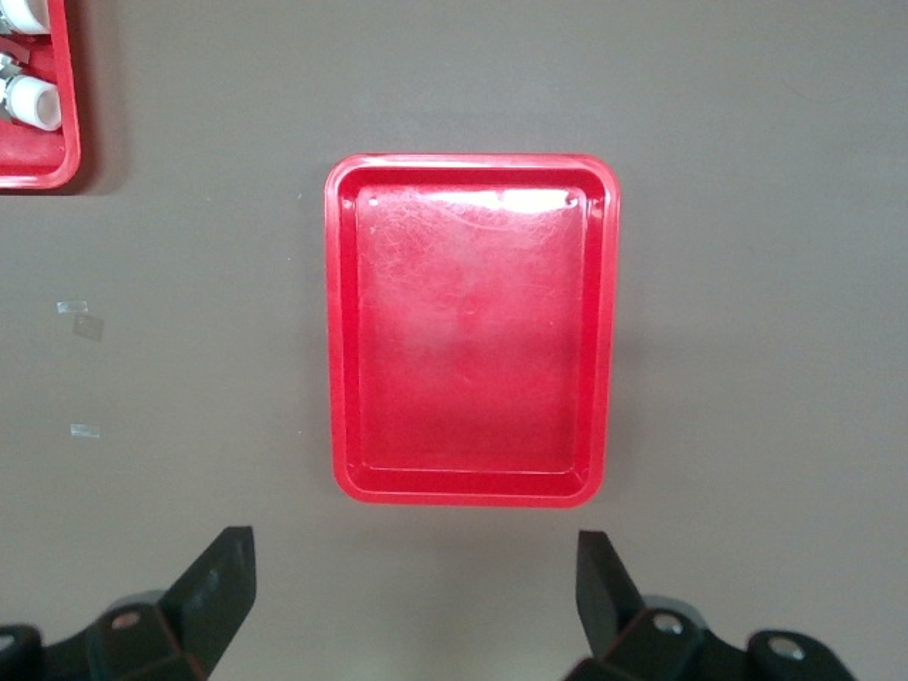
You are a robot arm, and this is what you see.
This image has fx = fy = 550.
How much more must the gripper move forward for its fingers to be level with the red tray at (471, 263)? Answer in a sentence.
Along the gripper's pointing direction, the red tray at (471, 263) lies ahead of the fingertips by 0.377 m.
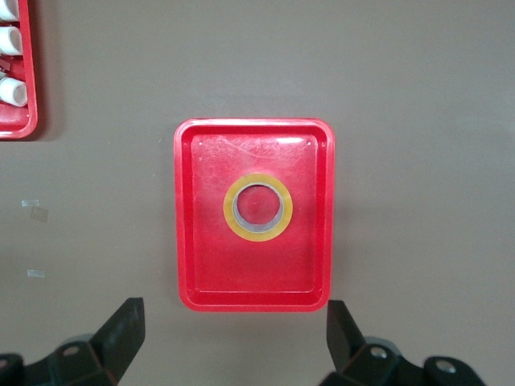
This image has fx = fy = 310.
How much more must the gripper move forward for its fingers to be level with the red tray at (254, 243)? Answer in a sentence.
Along the gripper's pointing direction, the red tray at (254, 243) lies ahead of the fingertips by 0.391 m.
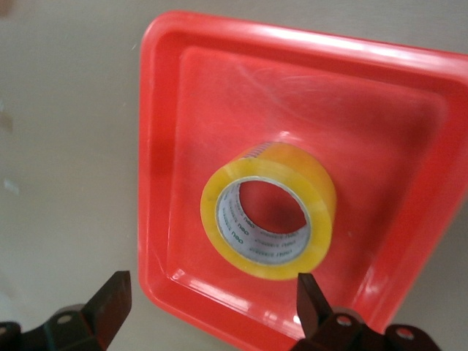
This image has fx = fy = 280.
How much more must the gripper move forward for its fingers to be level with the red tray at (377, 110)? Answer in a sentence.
Along the gripper's pointing direction, the red tray at (377, 110) lies ahead of the fingertips by 0.062 m.
